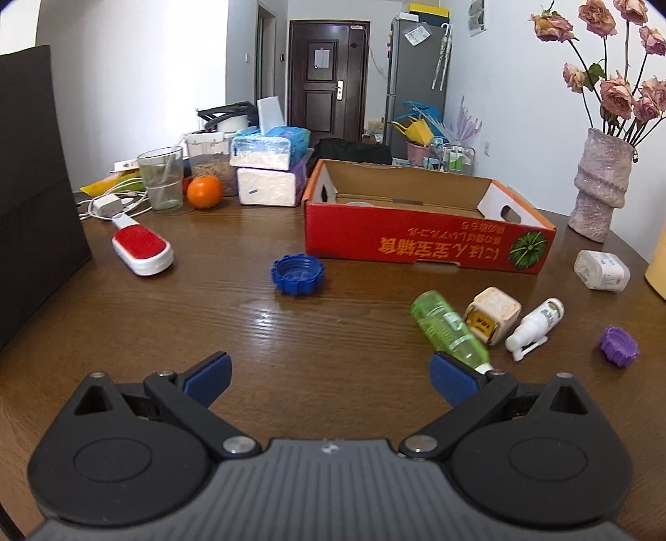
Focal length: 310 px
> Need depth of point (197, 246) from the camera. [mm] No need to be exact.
390
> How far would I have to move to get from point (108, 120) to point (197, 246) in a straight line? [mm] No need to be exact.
3332
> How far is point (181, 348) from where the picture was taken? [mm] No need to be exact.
240
